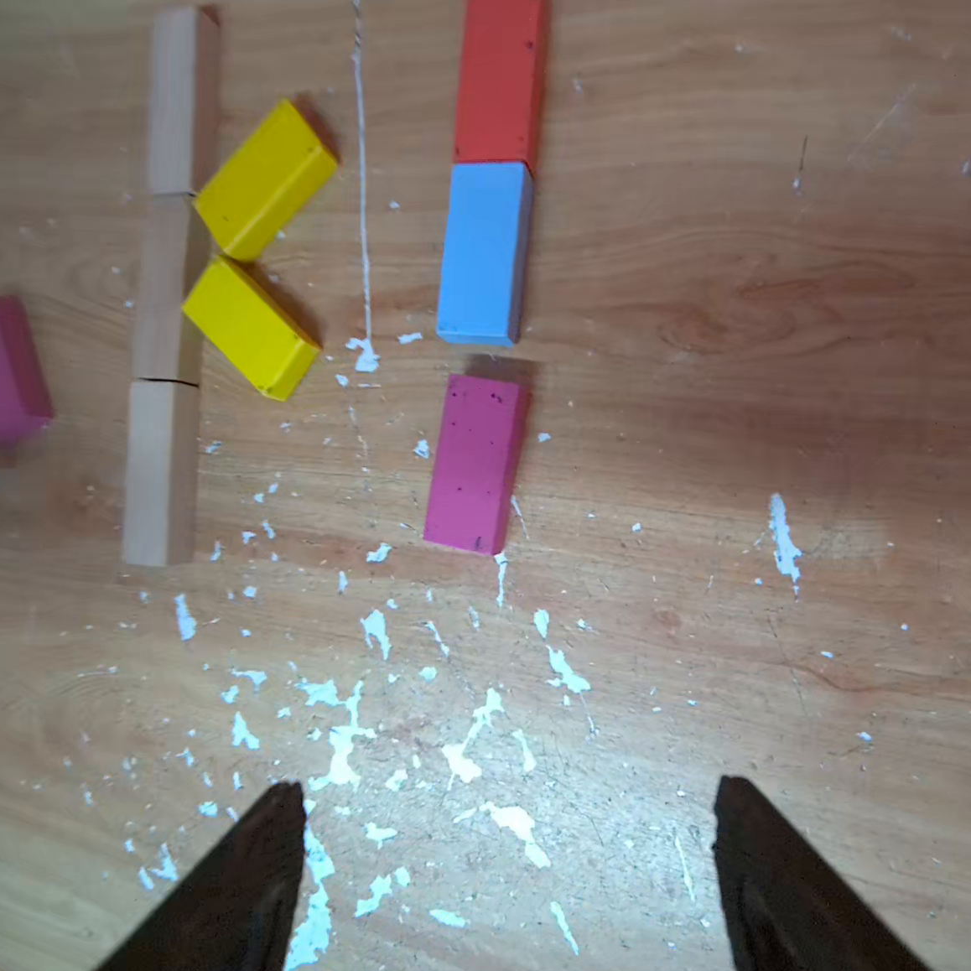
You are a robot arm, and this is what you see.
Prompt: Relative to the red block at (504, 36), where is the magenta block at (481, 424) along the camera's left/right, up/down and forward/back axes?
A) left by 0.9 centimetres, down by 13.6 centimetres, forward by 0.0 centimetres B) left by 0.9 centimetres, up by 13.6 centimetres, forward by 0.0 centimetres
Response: A

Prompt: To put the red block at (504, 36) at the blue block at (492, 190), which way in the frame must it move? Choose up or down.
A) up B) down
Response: B

